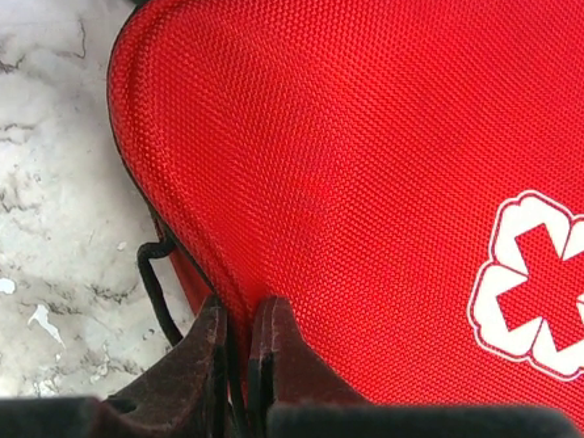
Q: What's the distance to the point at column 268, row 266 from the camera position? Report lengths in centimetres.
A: Roughly 14.2 cm
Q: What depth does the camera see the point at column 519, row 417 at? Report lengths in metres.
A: Roughly 0.034 m
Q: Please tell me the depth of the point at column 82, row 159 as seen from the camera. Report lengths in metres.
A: Roughly 0.212 m
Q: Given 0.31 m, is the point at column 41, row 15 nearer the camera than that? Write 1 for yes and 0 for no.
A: 1
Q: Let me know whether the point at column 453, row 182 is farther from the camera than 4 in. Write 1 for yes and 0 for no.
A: 1
